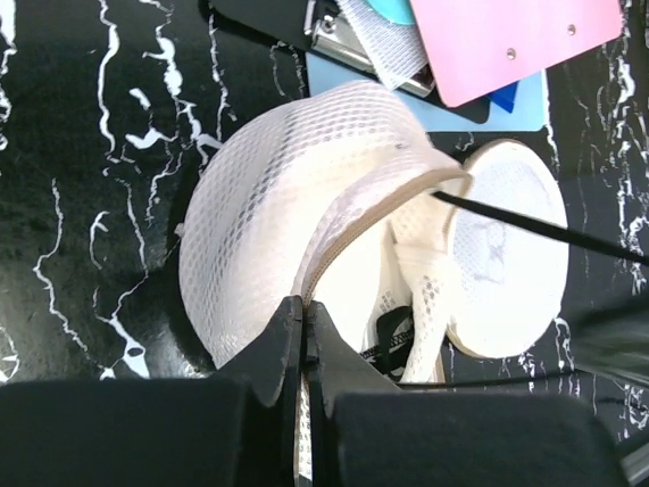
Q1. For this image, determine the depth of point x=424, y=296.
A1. 0.225m

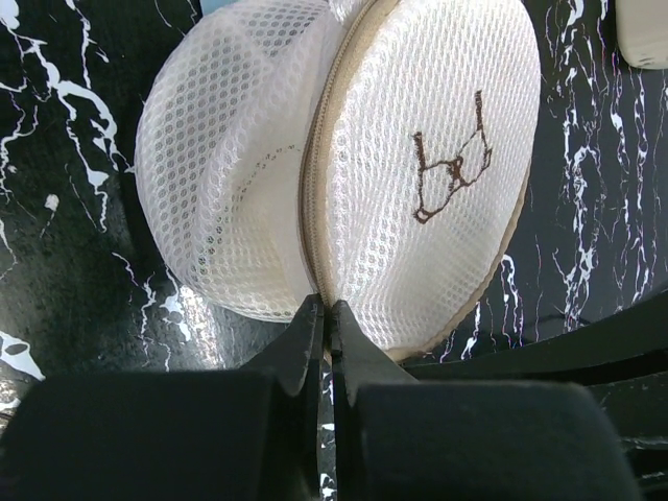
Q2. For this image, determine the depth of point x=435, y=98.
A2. 0.151m

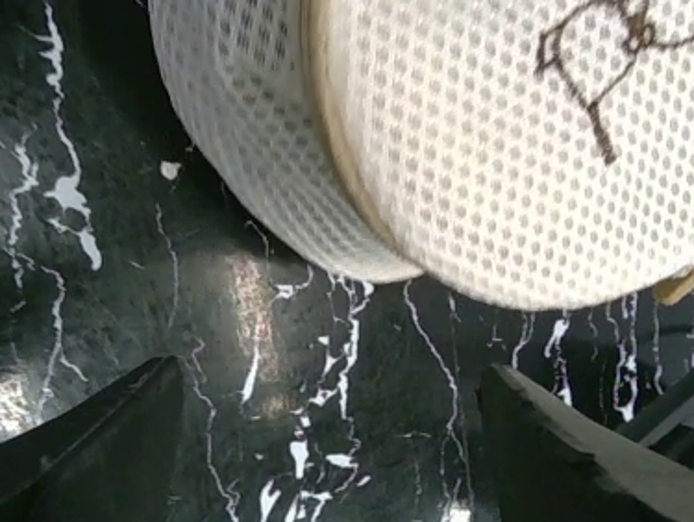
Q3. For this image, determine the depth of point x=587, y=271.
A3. 0.191m

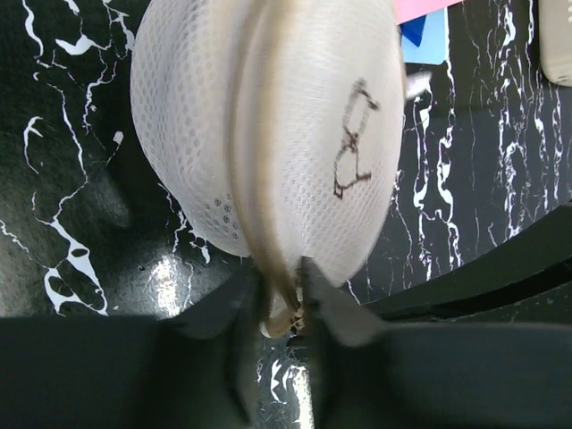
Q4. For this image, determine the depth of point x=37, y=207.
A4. 0.173m

